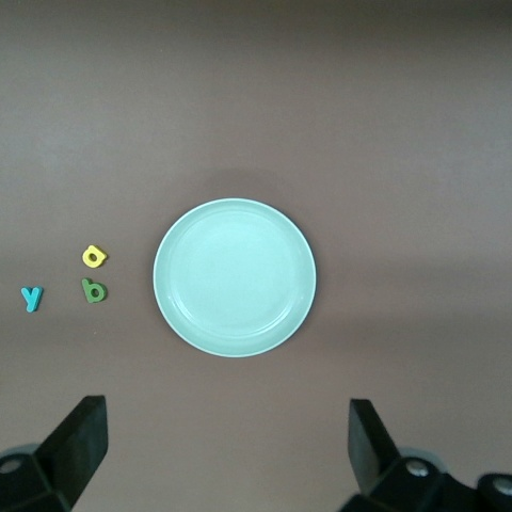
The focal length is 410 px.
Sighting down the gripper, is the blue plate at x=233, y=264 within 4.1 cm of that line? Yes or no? Yes
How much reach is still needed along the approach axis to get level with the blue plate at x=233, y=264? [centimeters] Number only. 36.2
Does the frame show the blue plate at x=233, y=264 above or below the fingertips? Above
